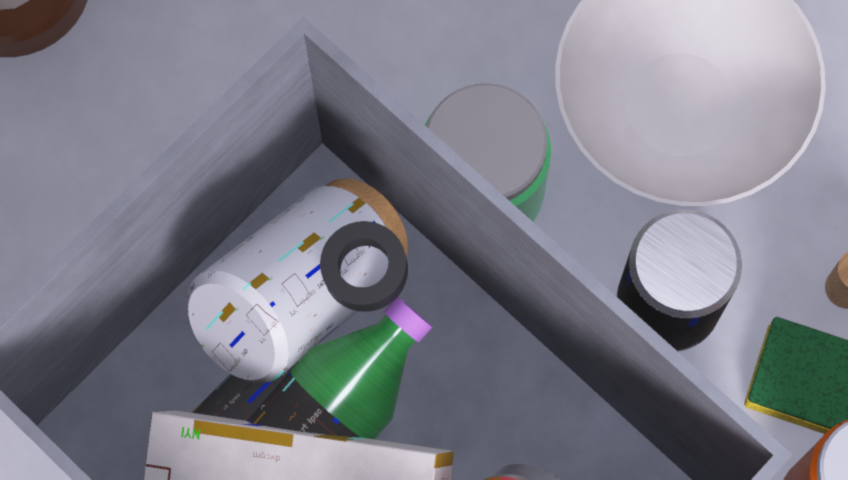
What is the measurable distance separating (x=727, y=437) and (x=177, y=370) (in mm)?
404

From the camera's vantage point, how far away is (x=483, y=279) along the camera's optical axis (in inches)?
56.56

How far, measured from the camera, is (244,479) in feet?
4.204

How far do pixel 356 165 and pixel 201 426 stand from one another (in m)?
0.258

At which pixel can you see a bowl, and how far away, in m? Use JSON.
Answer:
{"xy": [690, 93], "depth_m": 1.501}

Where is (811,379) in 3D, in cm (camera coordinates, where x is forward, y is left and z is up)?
(142.0, -26.6, -9.6)

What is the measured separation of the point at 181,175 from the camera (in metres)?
1.296

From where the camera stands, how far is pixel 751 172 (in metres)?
1.458

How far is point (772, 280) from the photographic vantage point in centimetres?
146.7

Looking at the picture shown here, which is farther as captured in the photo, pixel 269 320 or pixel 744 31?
pixel 744 31

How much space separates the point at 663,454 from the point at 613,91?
0.873ft

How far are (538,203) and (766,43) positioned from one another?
208 mm

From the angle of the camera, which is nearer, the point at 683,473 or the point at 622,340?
the point at 622,340

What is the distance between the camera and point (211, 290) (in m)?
1.305

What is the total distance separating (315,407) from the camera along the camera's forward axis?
4.237 feet

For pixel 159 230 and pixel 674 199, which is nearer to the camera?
pixel 159 230

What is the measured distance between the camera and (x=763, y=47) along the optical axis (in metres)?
1.490

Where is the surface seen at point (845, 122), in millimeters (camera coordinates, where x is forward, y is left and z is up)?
(1498, -305, 85)
